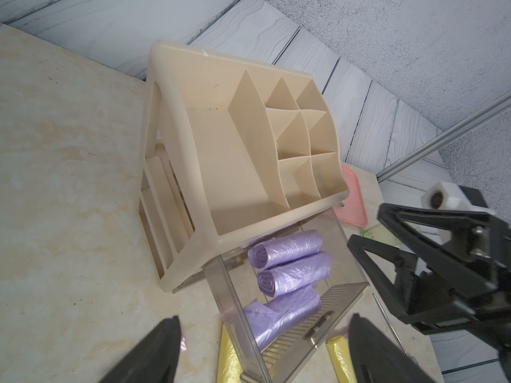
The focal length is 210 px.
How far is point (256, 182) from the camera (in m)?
0.237
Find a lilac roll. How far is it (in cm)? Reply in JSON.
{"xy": [273, 318], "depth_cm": 22.4}
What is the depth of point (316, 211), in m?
0.237
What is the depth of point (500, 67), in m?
0.551
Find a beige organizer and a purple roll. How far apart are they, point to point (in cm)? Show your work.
Beige organizer: pixel (241, 168), depth ≈ 23.5 cm
Purple roll: pixel (280, 250), depth ≈ 23.7 cm
Difference in the image plane ≈ 9.4 cm
Depth difference = 23.7 − 23.5 = 0.2 cm
Distance = √(difference in the image plane² + depth difference²) = √(9.4² + 0.2²) = 9.4 cm
